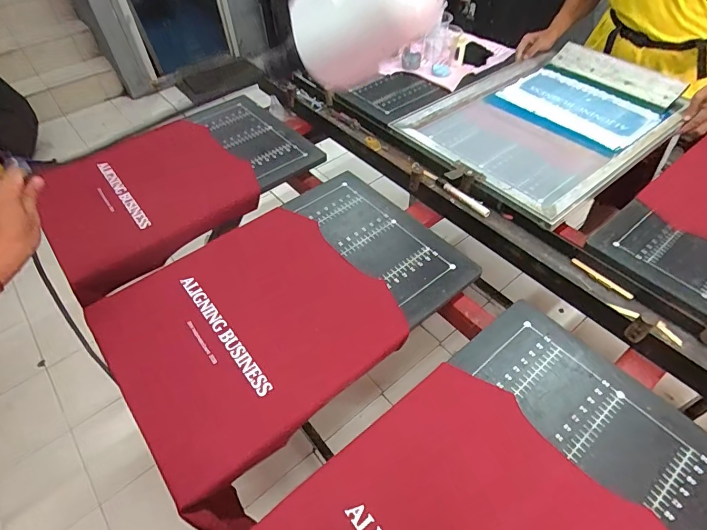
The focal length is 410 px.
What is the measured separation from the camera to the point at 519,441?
1.877ft

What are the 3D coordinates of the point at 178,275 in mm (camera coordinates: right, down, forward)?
(-327, 19, 775)

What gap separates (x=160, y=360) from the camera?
66.1 centimetres

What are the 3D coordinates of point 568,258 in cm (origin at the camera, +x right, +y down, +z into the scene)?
(40.3, -1.1, 77.1)

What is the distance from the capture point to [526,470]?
0.552m

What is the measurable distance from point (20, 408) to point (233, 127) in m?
1.474

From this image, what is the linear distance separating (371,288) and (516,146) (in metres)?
0.562

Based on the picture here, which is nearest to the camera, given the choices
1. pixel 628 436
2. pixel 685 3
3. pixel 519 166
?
pixel 628 436

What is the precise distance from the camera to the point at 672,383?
638 millimetres

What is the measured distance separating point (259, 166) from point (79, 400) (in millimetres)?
1331

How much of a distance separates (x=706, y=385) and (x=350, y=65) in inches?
28.66

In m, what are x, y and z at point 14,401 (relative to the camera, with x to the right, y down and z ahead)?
(-1.383, 0.557, 1.698)

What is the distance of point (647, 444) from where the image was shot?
0.557 metres

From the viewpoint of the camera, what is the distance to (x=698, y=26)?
111.1 cm

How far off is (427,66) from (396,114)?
0.342 m

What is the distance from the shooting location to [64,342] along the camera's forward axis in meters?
1.769

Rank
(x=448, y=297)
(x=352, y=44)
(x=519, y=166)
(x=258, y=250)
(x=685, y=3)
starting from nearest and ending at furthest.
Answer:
(x=352, y=44) < (x=448, y=297) < (x=258, y=250) < (x=519, y=166) < (x=685, y=3)

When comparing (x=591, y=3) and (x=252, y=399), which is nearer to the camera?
(x=252, y=399)

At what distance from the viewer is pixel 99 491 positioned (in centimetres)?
134.1

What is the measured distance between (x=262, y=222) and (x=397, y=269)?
12.36 inches

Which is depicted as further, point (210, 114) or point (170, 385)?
point (210, 114)

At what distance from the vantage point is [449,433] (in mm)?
579

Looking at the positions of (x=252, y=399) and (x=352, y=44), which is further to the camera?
(x=252, y=399)
